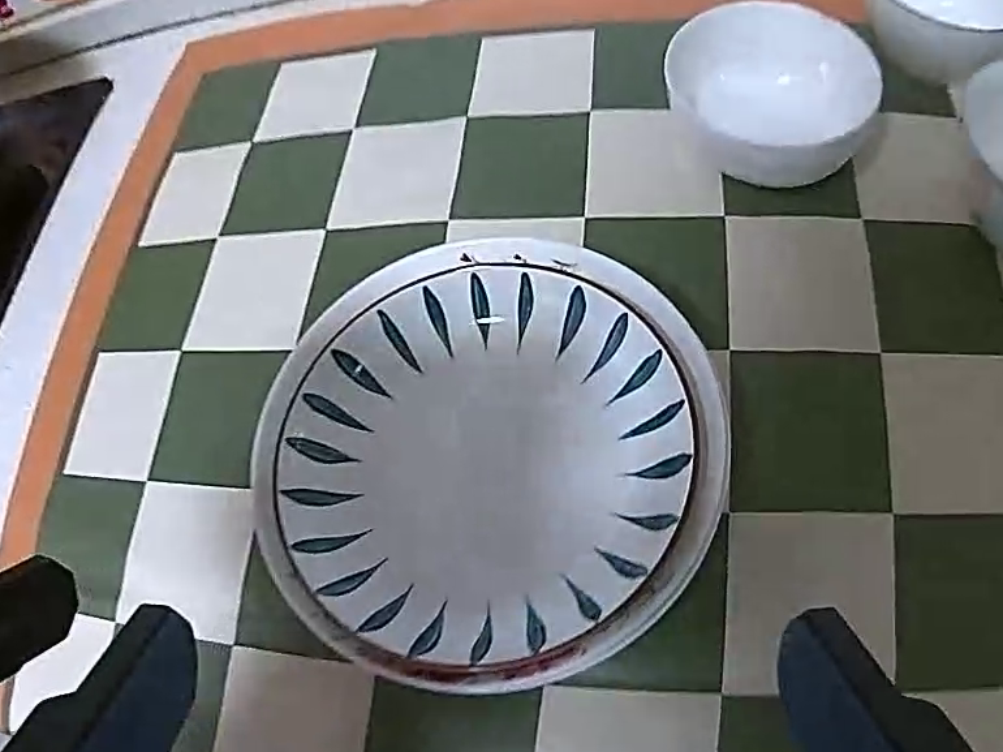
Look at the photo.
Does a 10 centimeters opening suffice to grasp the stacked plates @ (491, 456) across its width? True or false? false
